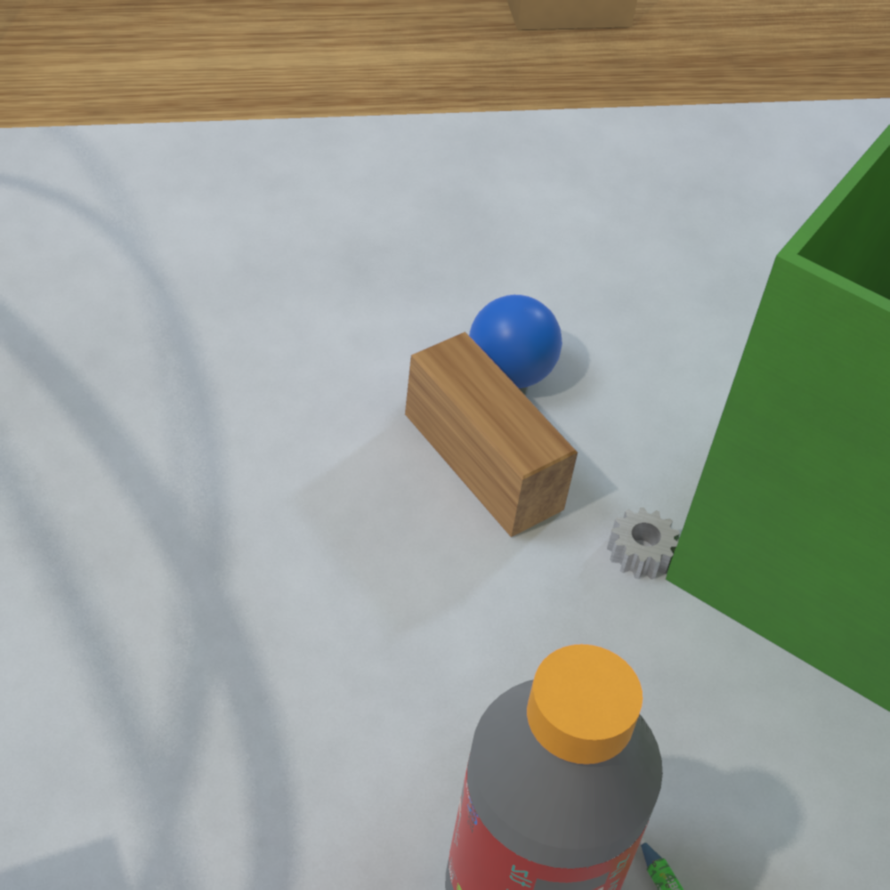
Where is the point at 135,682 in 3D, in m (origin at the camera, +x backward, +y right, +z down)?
(-0.536, -0.111, 0.085)

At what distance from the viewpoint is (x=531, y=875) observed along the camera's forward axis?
43.1 centimetres

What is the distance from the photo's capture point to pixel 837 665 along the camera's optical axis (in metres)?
0.56

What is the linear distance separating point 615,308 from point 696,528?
159 millimetres

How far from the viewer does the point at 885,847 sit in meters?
0.52

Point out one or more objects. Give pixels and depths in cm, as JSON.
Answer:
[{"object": "ball", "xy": [519, 337], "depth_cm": 61.7}, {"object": "gear", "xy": [638, 553], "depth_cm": 57.9}]

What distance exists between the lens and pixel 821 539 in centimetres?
52.2

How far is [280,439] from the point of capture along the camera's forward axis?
0.62m

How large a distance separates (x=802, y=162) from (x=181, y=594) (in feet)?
1.32

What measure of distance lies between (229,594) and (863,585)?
9.10 inches

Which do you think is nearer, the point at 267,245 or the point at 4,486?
the point at 4,486

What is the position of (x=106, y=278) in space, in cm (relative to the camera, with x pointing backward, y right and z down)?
(-66.8, -15.1, -7.4)

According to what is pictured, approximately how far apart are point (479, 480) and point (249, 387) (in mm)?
110

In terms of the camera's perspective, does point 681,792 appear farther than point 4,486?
No

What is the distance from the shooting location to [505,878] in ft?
1.45

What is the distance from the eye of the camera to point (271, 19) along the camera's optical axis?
1899 mm

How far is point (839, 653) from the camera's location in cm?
55.2

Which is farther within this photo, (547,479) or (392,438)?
(392,438)
